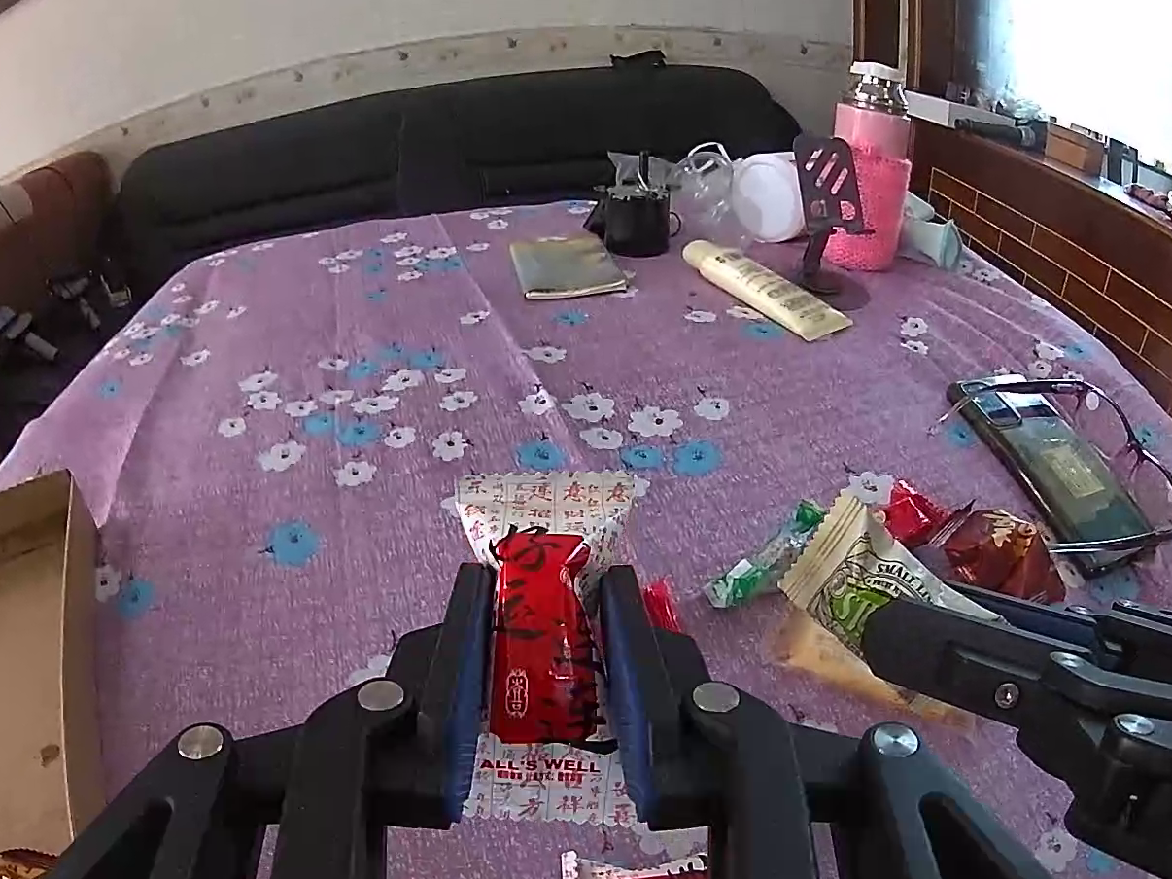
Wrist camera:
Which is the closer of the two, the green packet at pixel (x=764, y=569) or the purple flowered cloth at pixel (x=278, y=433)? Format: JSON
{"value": "green packet"}

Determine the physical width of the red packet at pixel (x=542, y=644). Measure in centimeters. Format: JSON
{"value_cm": 1.8}

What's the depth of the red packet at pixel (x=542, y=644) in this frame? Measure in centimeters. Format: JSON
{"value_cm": 10.2}

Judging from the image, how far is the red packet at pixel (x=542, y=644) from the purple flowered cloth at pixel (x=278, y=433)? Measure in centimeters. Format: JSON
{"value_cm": 26.6}

